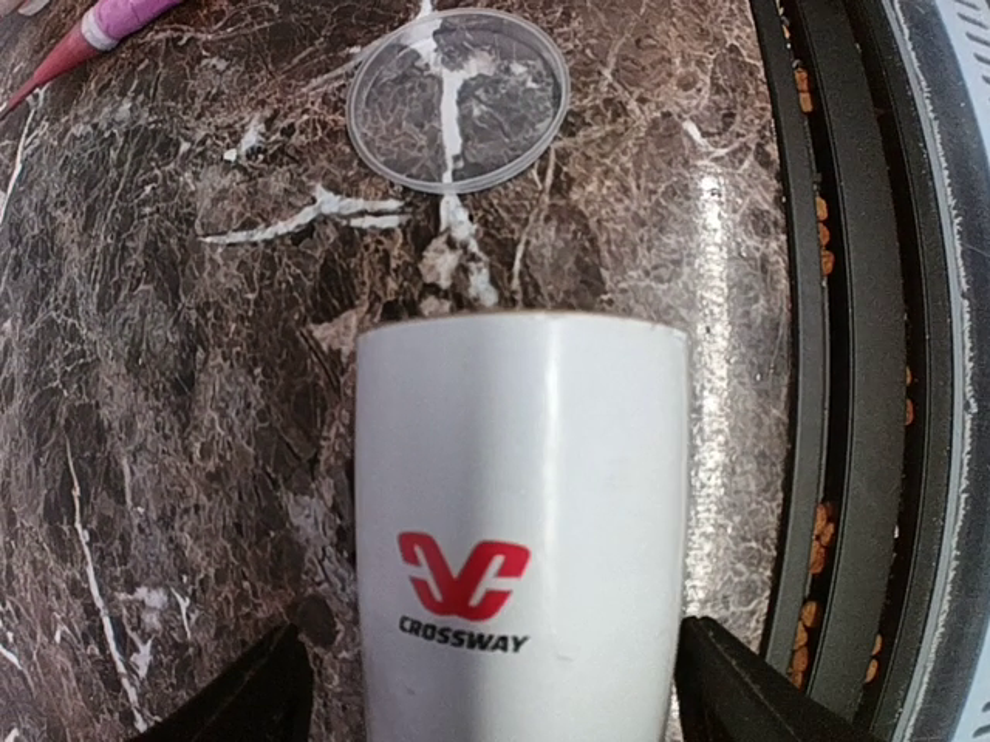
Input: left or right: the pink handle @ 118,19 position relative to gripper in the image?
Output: left
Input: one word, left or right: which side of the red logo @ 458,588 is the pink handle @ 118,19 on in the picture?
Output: left
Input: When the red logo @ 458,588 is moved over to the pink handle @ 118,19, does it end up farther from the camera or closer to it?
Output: farther
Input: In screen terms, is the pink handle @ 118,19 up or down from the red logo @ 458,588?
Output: up
